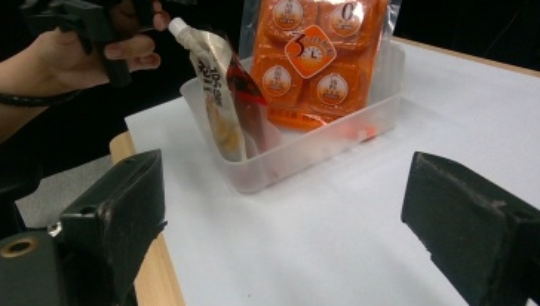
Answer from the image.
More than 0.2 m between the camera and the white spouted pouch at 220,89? Yes.
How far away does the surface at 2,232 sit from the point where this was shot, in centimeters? 40.7
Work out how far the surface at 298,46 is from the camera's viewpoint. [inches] 15.3
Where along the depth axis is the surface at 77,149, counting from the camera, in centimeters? 142.7
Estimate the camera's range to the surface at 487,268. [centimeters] 6.6
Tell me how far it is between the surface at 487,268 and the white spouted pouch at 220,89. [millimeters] 258
